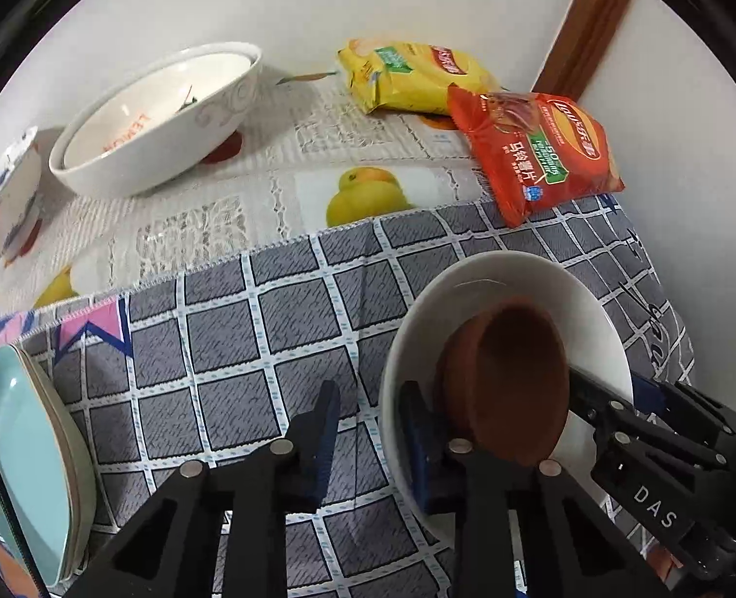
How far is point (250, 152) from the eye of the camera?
0.205 meters

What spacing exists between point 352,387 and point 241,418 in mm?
57

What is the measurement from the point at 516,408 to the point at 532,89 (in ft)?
1.752

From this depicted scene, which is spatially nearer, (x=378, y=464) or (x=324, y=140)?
(x=378, y=464)

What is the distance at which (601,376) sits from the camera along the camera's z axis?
0.358 feet

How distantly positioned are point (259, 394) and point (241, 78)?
0.192 m

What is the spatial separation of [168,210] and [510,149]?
238 mm

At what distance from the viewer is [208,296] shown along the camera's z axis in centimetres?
15.0

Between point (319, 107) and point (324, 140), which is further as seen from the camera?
point (319, 107)

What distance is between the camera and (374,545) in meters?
0.106

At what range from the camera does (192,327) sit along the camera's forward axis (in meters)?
0.141

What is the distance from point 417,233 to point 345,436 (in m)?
0.123

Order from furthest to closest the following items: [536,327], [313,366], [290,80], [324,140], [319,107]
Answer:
1. [290,80]
2. [319,107]
3. [324,140]
4. [313,366]
5. [536,327]

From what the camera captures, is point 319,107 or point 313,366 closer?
point 313,366

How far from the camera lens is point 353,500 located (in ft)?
0.385

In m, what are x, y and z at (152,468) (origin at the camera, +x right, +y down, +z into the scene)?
(-0.113, 0.087, 0.108)

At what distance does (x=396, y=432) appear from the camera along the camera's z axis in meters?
0.088

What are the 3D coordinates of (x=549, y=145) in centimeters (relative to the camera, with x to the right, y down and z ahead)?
(13.8, -12.0, 17.8)

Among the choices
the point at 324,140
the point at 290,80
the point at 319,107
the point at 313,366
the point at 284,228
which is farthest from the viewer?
the point at 290,80

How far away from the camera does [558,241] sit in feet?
0.670

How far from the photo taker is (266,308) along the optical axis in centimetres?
15.1

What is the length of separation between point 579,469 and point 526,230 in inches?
6.65

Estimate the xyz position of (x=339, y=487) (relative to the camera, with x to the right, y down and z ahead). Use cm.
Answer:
(-1.4, 8.7, 11.9)
